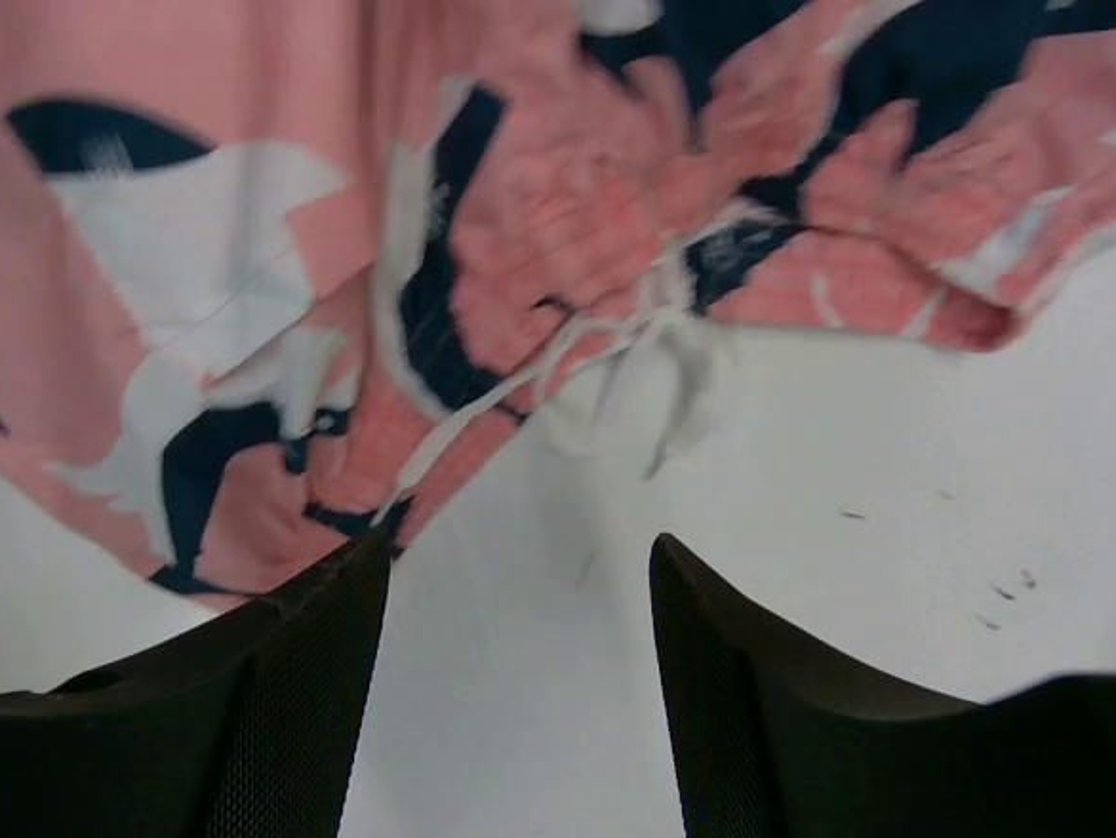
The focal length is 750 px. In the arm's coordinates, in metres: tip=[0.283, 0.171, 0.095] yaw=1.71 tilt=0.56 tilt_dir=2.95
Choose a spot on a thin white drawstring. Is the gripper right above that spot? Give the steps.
Thin white drawstring: at (549, 372)
Spot straight below the gripper: (476, 425)
Gap right in the picture ≈ 0.021 m
Gap up in the picture ≈ 0.017 m
Picture right, in the arm's axes = (cos(yaw), sin(yaw)) = (cos(1.71), sin(1.71)) = (-0.139, 0.990)
Picture up, in the arm's axes = (-sin(yaw), cos(yaw)) = (-0.990, -0.139)
Move = gap right × picture right + gap up × picture up = 0.021 × (-0.139, 0.990) + 0.017 × (-0.990, -0.139) = (-0.020, 0.018) m
Goal = tip + move = (0.283, 0.171) + (-0.020, 0.018) = (0.263, 0.189) m
Distance to move = √((-0.020)² + 0.018²) = 0.027 m
Lined up (within 0.02 m)? 0.027 ≥ 0.02, so no
